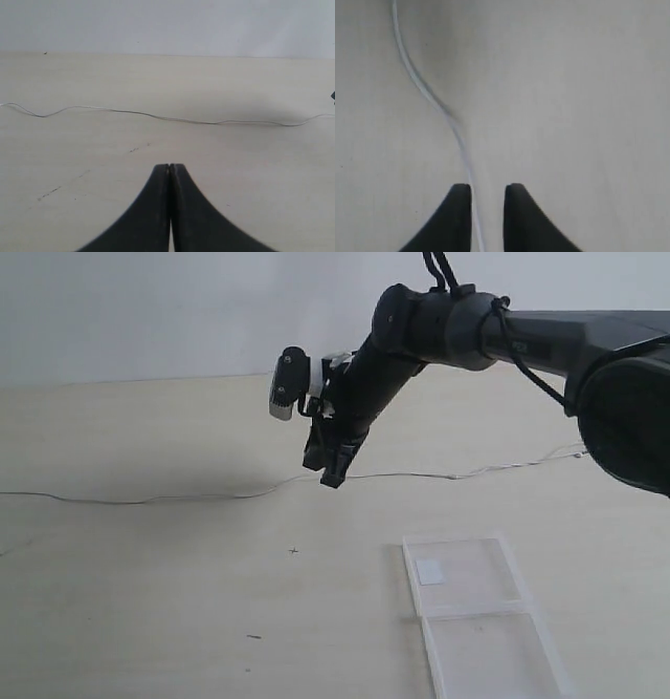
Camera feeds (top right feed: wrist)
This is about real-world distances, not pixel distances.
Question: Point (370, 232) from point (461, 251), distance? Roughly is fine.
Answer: 8 cm

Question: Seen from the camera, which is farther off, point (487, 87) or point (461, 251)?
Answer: point (487, 87)

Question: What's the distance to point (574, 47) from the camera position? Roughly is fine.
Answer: 19 cm

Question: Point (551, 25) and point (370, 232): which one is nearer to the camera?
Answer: point (370, 232)

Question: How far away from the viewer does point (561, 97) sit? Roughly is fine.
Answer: 18 cm

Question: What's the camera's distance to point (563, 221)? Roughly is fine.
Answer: 18 cm

